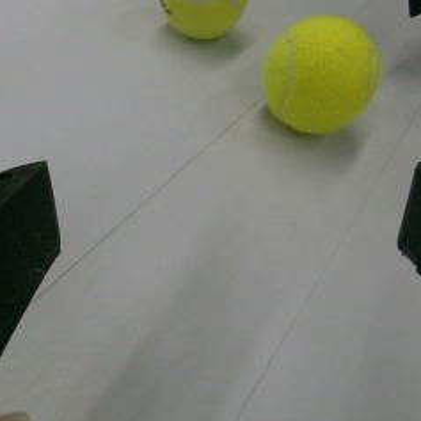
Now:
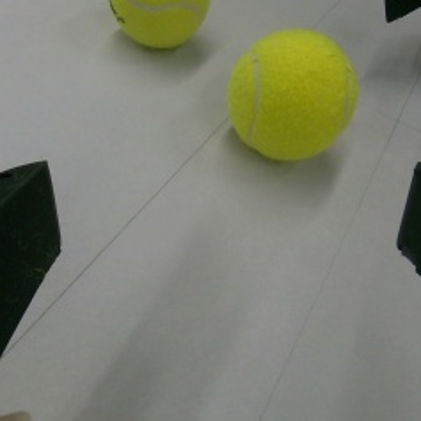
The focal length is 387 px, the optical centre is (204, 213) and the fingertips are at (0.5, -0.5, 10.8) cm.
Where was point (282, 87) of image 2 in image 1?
[312, 62]
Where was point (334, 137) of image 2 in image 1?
[358, 109]
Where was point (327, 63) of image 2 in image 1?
[353, 41]
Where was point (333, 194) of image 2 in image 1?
[355, 165]
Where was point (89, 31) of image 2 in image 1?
[139, 24]
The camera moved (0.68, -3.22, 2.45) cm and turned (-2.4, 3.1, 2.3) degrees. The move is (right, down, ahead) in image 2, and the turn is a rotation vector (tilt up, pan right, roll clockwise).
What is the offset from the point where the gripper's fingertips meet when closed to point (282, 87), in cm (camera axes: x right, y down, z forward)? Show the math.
Same point in image 1: (312, 62)
Lens distortion: small
With the camera's turn undone = (312, 62) rotated by (2.4, -3.1, -2.3) degrees = (285, 41)
Shift in y = 41 - 87 = -46 px
Pixels from centre = 41 - 213 = -172 px
Depth = (focal length · move down - pixels from centre · move ahead) / shift = (387 · (-3.22) - (-172) · 2.45) / (-46) = (-1246.14 - (-421.4)) / (-46) = -824.74 / (-46) = 17.9 cm
Right of the camera = (x - centre x) · depth / focal length = (282 - 204) · 17.9 / 387 = 3.6 cm
Down from the camera = (y - centre y) · depth / focal length = (87 - 213) · 17.9 / 387 = -5.8 cm
From the fingertips = (right, down, depth) - fingertips = (3.6, -5.8, 17.9) - (0.5, -0.5, 10.8) = (3.1, -5.3, 7.1) cm
Between the fingers? no
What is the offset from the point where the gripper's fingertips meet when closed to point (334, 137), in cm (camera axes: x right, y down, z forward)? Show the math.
Same point in image 1: (358, 109)
Lens distortion: small
With the camera's turn undone = (358, 109) rotated by (2.4, -3.1, -2.3) degrees = (331, 88)
Shift in y = 88 - 137 = -49 px
Pixels from centre = 88 - 213 = -125 px
Depth = (focal length · move down - pixels from centre · move ahead) / shift = (387 · (-3.22) - (-125) · 2.45) / (-49) = (-1246.14 - (-306.25)) / (-49) = -939.89 / (-49) = 19.2 cm
Right of the camera = (x - centre x) · depth / focal length = (334 - 204) · 19.2 / 387 = 6.4 cm
Down from the camera = (y - centre y) · depth / focal length = (137 - 213) · 19.2 / 387 = -3.8 cm
From the fingertips = (right, down, depth) - fingertips = (6.4, -3.8, 19.2) - (0.5, -0.5, 10.8) = (5.9, -3.3, 8.4) cm
Between the fingers? no
